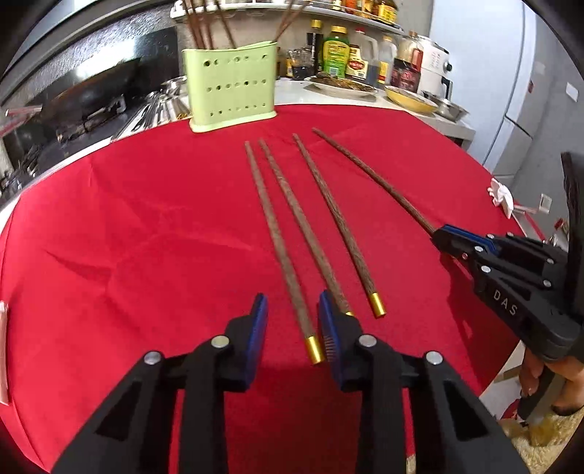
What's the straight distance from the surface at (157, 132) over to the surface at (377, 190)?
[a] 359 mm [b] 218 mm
a
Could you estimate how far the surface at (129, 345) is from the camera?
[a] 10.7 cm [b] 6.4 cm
a
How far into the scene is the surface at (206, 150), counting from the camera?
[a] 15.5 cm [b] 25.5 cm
b
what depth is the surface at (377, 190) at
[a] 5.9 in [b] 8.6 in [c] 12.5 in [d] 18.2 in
b
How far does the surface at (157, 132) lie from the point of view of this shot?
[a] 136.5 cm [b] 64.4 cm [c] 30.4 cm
c
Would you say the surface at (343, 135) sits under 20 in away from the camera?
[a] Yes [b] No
a
